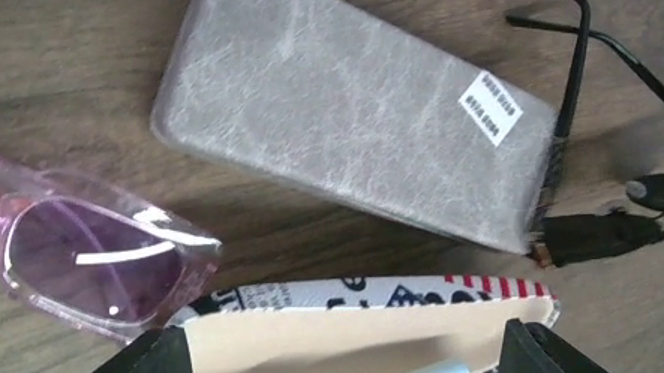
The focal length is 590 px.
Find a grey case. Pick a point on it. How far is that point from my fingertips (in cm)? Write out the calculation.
Where the fingertips would meet: pixel (347, 358), depth: about 9.5 cm
Grey case: pixel (288, 86), depth: about 19.7 cm
Forward = object depth - fingertip depth = 19.7 - 9.5 = 10.2 cm
Right of the fingertips: about -1.9 cm
Down from the fingertips: about -5.4 cm
Distance = sqrt(forward^2 + right^2 + down^2) = sqrt(10.2^2 + (-1.9)^2 + (-5.4)^2) = 11.7 cm
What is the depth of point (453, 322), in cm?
22.1
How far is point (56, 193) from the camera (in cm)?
18.2
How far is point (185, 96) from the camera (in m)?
0.183
